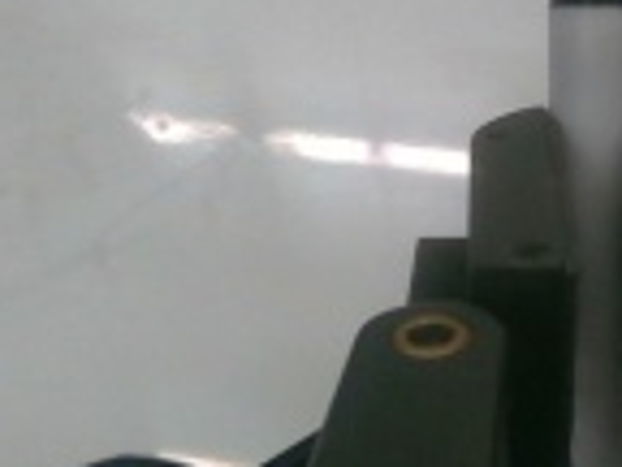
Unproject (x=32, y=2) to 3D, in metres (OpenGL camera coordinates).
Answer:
(-0.048, 0.041, -0.174)

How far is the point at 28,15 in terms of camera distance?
0.175 metres

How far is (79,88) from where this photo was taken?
170 mm

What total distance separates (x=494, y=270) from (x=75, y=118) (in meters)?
0.111

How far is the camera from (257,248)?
0.518ft

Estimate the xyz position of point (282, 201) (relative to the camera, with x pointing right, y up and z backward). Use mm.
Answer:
(-4, 6, -156)

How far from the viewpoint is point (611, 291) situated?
0.098 meters

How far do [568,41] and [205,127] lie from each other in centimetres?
8.0

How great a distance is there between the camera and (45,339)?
0.563 ft

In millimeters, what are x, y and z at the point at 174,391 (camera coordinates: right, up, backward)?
(-21, -25, -163)

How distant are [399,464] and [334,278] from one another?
94 millimetres

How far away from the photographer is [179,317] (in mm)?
163

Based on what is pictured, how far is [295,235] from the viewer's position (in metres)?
0.155

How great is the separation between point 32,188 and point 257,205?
0.135 ft

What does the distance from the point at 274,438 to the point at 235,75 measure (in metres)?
0.059

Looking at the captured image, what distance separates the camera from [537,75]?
14.1cm

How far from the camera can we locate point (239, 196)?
159 millimetres

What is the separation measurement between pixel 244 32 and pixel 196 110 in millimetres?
15
